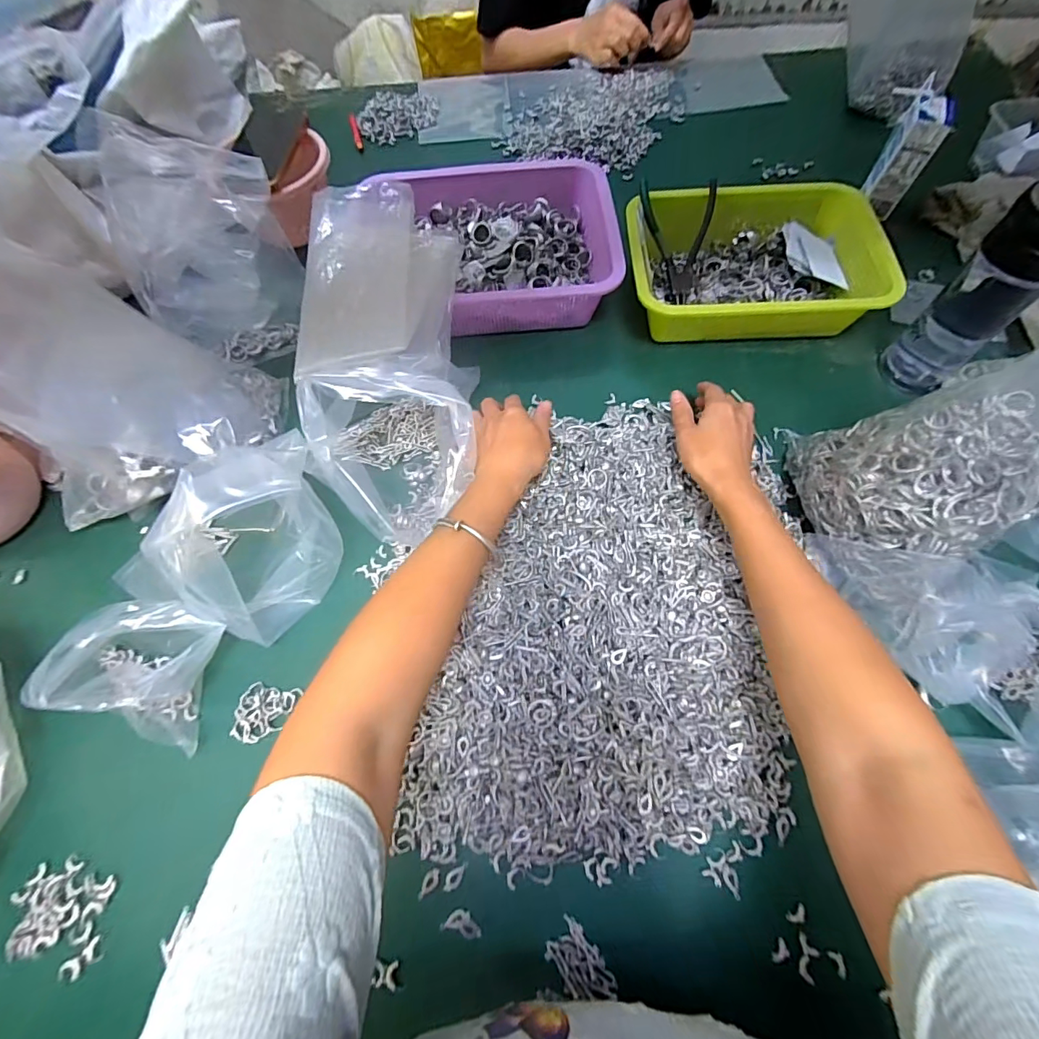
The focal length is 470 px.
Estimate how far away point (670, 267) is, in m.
0.541
